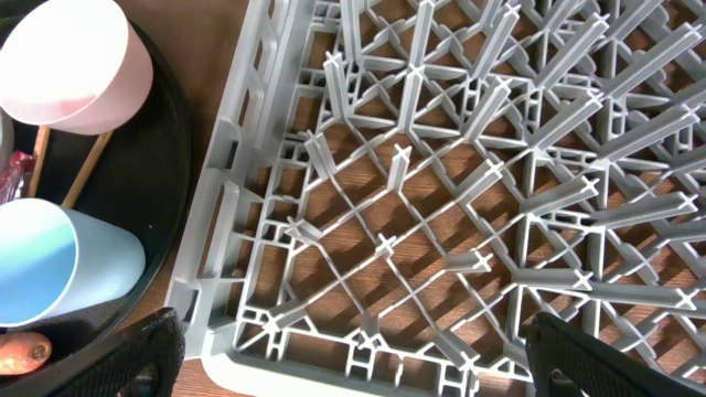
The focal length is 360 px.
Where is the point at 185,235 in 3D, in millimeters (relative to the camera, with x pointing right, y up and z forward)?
(-92, -21, 201)

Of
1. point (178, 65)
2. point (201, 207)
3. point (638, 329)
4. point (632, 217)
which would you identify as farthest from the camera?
point (178, 65)

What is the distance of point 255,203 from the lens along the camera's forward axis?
29.3cm

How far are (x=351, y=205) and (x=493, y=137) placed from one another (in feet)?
0.418

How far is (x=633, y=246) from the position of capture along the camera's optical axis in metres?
0.273

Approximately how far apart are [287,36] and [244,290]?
197mm

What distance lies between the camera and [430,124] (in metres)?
0.303

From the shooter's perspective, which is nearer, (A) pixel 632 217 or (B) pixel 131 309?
(A) pixel 632 217

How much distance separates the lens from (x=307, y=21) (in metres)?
0.311

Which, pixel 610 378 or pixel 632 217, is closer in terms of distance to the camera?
pixel 610 378

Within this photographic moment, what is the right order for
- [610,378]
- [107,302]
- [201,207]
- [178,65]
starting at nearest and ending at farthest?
1. [610,378]
2. [201,207]
3. [107,302]
4. [178,65]

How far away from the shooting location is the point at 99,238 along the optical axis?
24.4cm

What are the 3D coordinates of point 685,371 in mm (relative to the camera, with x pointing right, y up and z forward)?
(238, -123, 253)

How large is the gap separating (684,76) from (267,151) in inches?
13.93

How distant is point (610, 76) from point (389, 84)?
18.1 cm

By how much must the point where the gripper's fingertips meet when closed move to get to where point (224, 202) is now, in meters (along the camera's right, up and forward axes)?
(-0.084, 0.032, 0.147)

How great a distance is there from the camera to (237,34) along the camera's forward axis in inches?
13.49

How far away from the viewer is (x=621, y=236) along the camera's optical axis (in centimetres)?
27.7

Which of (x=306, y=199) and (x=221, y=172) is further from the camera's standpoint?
(x=306, y=199)

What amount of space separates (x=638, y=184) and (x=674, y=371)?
0.136m

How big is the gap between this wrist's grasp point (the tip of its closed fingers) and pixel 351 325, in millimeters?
194

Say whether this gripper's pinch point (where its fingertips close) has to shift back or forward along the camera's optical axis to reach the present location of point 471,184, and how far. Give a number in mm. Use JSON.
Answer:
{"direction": "forward", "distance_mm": 136}

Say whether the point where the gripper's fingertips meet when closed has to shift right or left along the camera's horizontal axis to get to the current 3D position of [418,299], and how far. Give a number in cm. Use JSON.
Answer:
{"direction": "right", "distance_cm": 5.2}

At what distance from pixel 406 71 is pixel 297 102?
3.84 inches

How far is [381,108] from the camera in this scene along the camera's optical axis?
1.006 ft

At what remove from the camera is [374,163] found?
0.301 m

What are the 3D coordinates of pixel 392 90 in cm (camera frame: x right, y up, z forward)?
(3.7, 9.3, 31.0)
